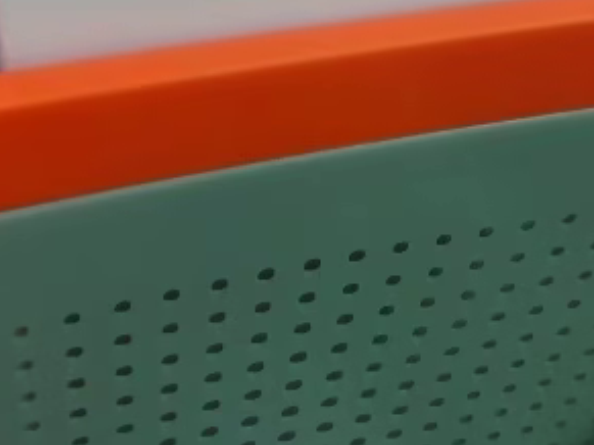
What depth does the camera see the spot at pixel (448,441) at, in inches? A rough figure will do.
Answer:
13 in
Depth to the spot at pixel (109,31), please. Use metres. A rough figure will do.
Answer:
0.21 m
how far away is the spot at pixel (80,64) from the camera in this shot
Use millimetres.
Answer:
210 mm
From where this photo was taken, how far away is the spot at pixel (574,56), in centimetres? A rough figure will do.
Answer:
24 cm
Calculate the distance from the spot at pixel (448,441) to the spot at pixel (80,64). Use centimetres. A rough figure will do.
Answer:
16 cm
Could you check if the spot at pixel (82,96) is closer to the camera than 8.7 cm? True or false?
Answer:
False
